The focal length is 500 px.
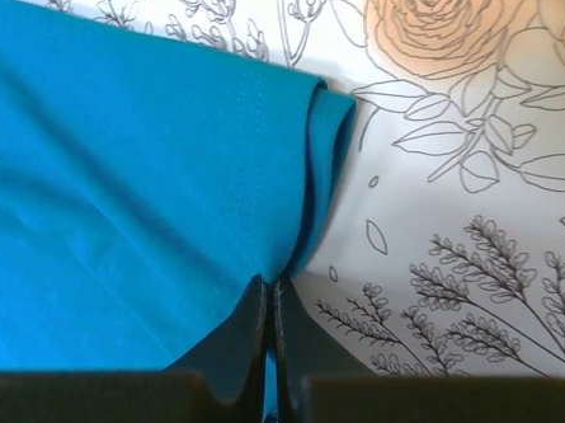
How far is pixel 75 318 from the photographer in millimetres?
202

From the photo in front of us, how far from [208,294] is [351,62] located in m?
0.08

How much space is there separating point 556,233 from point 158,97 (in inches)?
4.63

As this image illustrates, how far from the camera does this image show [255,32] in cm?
14.1

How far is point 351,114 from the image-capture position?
13.0 centimetres

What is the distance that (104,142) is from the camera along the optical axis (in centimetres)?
17.4

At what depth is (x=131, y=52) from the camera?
6.31 inches

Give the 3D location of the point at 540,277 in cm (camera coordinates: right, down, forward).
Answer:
(6.0, 1.5, 11.5)

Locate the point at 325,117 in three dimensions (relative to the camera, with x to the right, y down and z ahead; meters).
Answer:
(0.011, -0.024, 0.131)

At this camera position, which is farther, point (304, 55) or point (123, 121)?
point (123, 121)

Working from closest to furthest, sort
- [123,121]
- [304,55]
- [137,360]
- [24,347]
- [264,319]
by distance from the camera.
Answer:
[264,319] → [304,55] → [123,121] → [137,360] → [24,347]

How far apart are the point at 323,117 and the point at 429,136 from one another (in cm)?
2.8

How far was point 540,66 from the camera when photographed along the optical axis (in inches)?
4.21

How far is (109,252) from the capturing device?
18.4cm

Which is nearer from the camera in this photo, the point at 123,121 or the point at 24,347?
the point at 123,121

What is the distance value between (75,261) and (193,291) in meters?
0.06

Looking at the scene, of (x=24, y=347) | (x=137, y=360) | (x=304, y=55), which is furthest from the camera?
(x=24, y=347)

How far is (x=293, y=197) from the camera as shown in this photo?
0.14m

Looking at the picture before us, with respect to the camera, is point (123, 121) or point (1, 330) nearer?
point (123, 121)

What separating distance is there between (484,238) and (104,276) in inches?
5.35

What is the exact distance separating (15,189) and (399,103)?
161 millimetres

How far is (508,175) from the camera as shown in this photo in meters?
0.11

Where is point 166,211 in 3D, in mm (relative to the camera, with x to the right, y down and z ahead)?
(-38, 0, 166)
